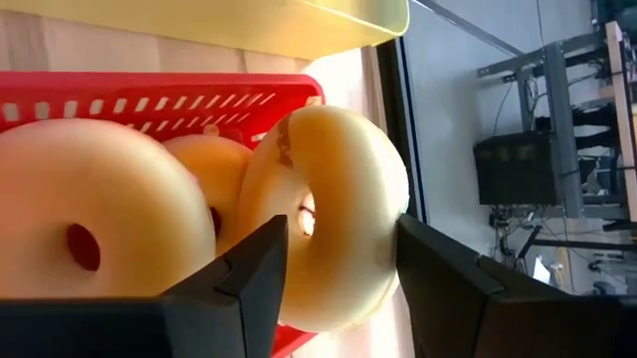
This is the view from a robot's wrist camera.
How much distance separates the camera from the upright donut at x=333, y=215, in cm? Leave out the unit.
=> 10.0
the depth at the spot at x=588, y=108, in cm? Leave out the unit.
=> 234.6
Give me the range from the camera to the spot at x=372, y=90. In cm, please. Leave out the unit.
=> 27.0
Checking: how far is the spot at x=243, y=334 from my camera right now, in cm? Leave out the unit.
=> 6.0
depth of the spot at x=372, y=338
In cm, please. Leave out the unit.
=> 24.6
